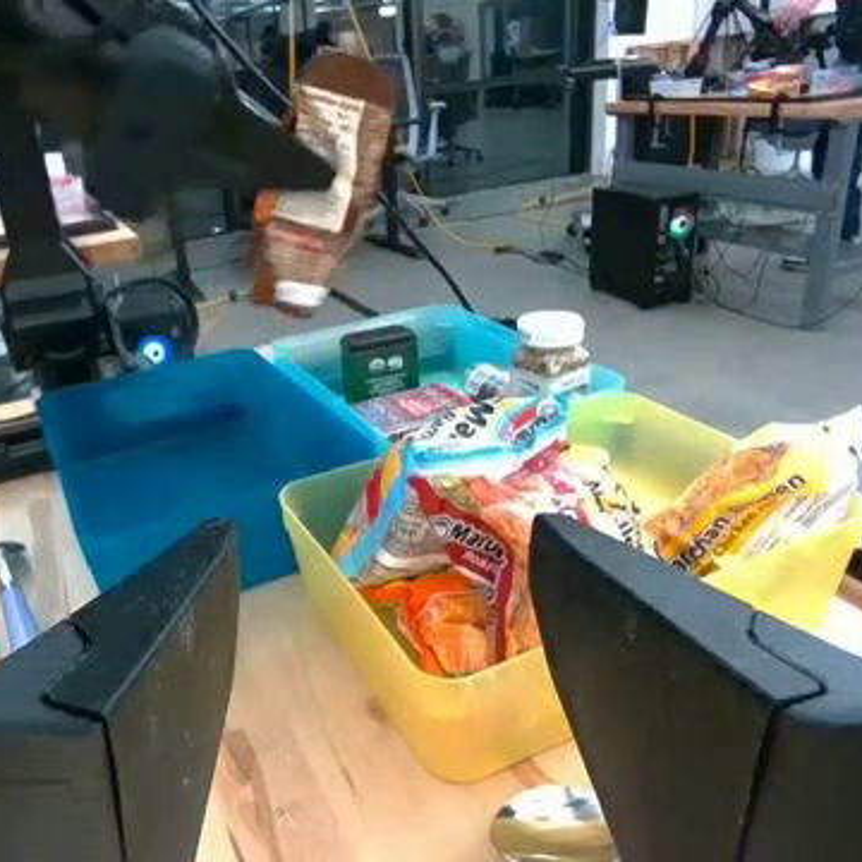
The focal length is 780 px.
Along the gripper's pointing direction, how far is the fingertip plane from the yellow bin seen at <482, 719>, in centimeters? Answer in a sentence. The remaining forward travel before the fingers are even with the yellow bin seen at <482, 719> is 16 centimeters.
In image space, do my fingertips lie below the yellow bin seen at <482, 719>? No.
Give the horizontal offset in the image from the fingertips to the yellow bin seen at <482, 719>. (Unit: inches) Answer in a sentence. The TCP must translate sideways to align with the yellow bin seen at <482, 719>, by 2 inches right.
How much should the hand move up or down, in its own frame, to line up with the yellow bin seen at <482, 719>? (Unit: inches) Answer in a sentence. The gripper's vertical error to the yellow bin seen at <482, 719>, expressed in its own frame, is 7 inches down.
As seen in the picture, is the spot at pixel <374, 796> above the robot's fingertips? No.
